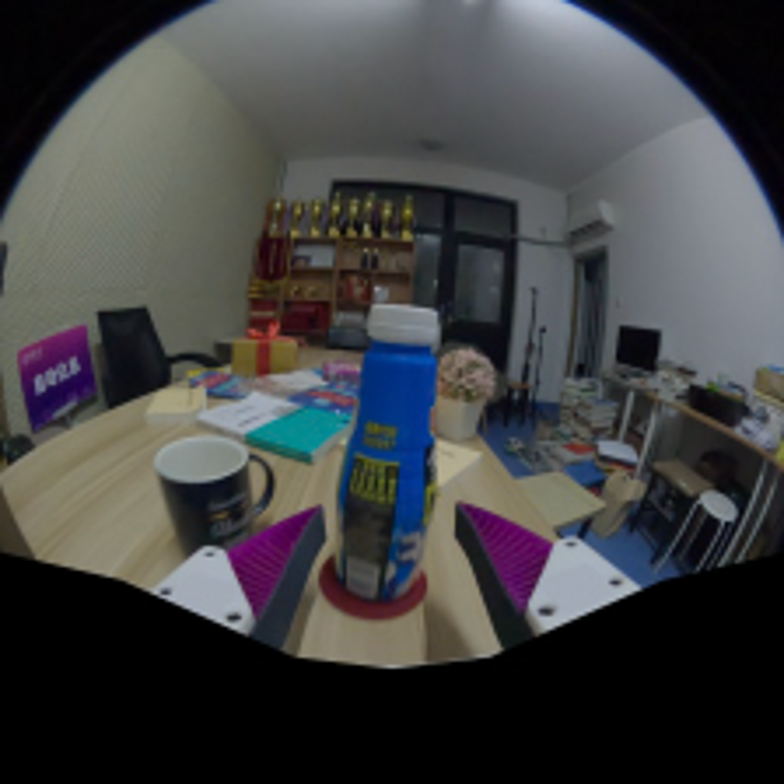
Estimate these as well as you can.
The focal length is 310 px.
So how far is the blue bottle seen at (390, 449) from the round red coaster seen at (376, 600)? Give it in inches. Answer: 4.0 in
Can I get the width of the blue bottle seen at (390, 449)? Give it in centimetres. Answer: 3.7 cm
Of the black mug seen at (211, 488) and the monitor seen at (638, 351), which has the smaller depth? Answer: the black mug
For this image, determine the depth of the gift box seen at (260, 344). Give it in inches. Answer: 32.2 in
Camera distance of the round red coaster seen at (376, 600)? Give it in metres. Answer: 0.148 m
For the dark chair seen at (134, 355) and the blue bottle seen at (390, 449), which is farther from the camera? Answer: the dark chair
